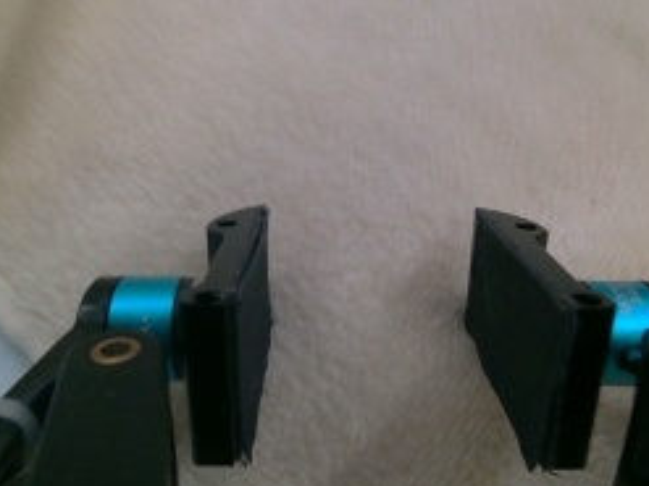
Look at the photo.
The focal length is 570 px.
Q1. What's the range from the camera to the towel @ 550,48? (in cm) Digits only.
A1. 15.0

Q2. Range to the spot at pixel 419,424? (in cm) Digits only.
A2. 10.5

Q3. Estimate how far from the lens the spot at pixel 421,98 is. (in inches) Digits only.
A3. 5.4

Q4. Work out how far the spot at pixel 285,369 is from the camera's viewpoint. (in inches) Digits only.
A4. 4.2

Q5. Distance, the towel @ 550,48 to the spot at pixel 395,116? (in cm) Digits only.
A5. 5.1

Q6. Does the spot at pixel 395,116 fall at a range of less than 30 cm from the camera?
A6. yes

